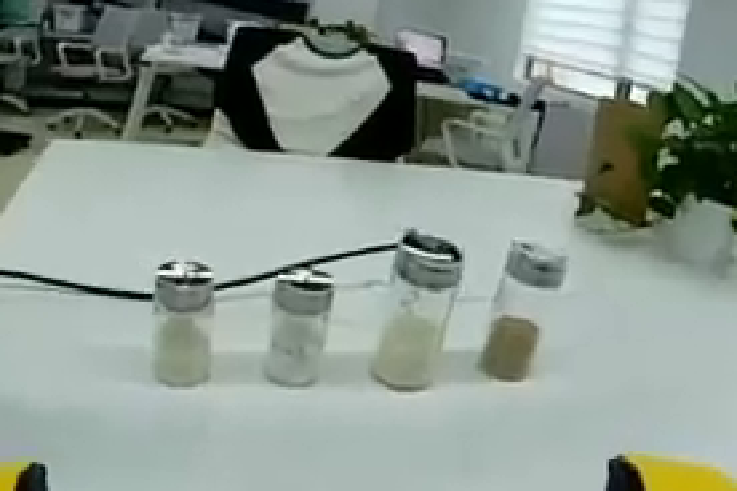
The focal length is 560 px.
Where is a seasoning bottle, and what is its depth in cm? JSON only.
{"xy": [425, 265], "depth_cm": 42.1}
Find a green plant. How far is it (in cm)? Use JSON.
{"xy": [732, 153], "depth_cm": 83.0}
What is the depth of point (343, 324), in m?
0.548
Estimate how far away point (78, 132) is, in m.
3.766
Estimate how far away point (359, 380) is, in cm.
46.1
